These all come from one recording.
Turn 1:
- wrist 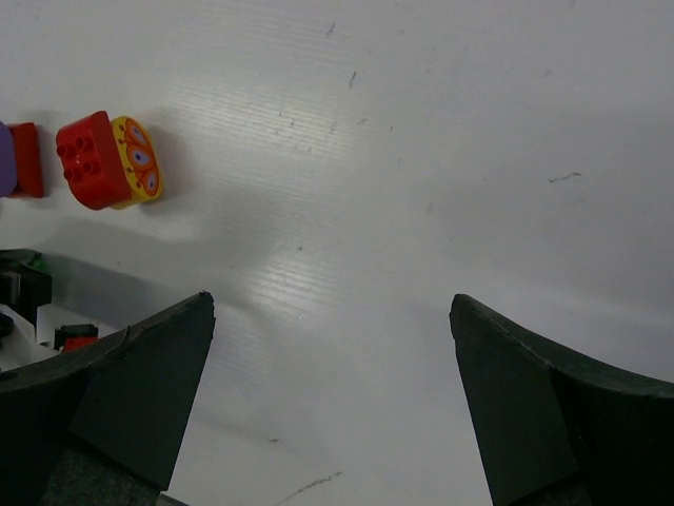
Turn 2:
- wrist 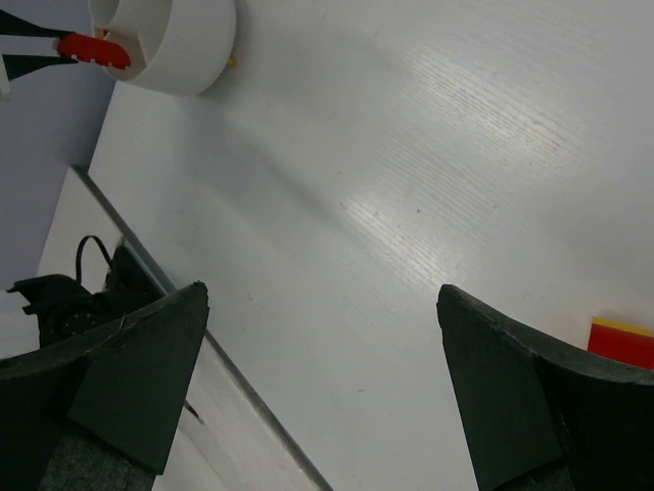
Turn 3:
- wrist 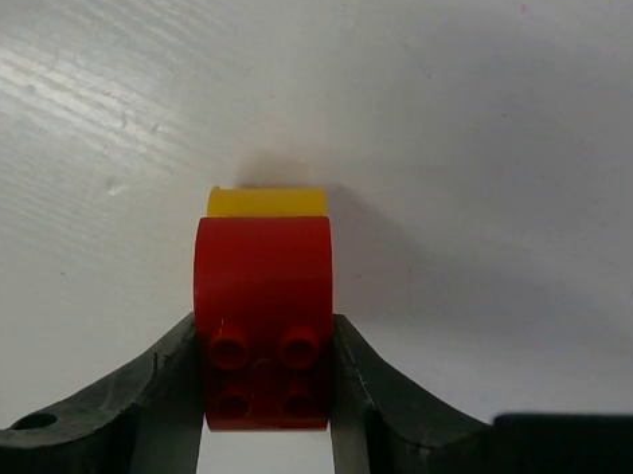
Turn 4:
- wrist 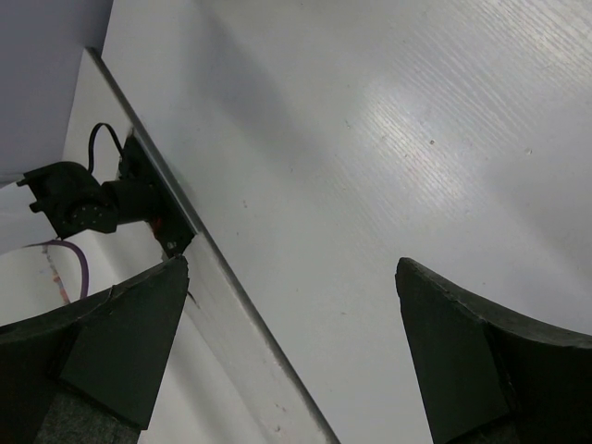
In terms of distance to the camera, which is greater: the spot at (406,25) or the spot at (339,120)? the spot at (339,120)
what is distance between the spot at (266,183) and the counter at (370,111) 140 millimetres
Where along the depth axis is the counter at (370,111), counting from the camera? 295 millimetres
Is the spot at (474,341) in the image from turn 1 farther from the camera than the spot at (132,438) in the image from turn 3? yep
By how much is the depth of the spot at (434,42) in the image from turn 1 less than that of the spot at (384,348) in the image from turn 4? 67 millimetres
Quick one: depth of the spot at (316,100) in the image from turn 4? 327 millimetres
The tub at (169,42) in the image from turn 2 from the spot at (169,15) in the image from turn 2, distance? 50 millimetres
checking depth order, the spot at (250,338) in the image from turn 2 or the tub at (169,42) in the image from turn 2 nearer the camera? the tub at (169,42) in the image from turn 2
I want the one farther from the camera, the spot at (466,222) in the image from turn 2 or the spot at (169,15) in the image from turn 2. the spot at (169,15) in the image from turn 2
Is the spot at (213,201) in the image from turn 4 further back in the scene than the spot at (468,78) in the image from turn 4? yep
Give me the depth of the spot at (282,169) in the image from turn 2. 421 millimetres
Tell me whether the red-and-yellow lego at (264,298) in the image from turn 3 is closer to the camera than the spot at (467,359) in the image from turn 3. yep
